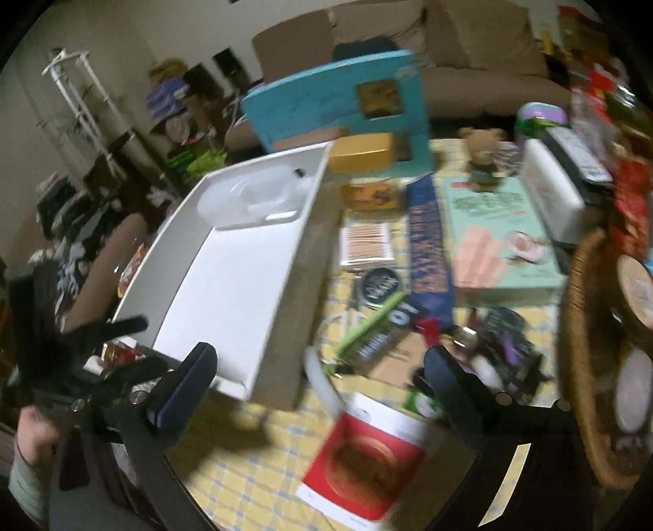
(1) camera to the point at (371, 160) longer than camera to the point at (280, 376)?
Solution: yes
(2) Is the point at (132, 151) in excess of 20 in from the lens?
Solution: yes
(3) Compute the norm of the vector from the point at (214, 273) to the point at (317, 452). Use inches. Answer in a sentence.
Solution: The distance from the point at (214, 273) to the point at (317, 452) is 13.8 in.
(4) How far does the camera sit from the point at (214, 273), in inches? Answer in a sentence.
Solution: The point at (214, 273) sits 17.3 in from the camera.
